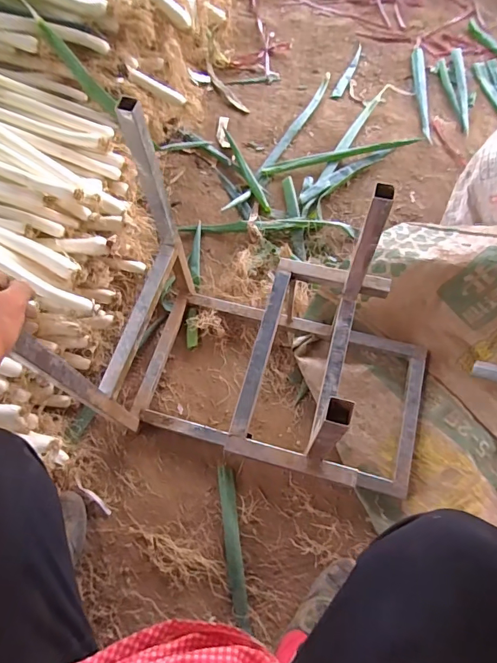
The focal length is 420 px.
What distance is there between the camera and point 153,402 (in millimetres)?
842

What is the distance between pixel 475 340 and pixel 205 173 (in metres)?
0.757

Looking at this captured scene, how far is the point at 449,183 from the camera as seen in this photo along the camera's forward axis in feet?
3.497

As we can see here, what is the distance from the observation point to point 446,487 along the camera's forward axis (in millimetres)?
727

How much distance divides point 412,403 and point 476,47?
1.182m

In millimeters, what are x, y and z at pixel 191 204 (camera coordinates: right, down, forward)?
(-145, -320, 1051)

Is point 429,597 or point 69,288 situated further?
point 69,288

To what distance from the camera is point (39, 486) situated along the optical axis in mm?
427

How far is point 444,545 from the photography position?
0.360 m

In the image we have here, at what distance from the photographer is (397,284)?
85.4 cm

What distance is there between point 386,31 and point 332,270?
1081 millimetres

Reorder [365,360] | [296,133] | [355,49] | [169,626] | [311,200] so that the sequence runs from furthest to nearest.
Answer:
[355,49]
[296,133]
[311,200]
[365,360]
[169,626]

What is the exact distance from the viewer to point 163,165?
1099 millimetres

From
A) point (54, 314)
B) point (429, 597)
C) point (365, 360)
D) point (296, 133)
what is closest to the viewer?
point (429, 597)

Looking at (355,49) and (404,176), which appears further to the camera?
(355,49)

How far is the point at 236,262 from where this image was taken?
38.30 inches

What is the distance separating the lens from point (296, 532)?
73.7 cm

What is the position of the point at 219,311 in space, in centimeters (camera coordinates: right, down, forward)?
(-6.4, -4.2, 89.9)

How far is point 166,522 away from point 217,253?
0.594m

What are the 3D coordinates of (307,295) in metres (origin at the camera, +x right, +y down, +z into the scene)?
(0.130, -0.080, 0.920)

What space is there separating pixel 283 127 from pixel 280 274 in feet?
2.096

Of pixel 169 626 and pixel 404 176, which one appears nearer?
pixel 169 626

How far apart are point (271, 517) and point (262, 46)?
135.9cm
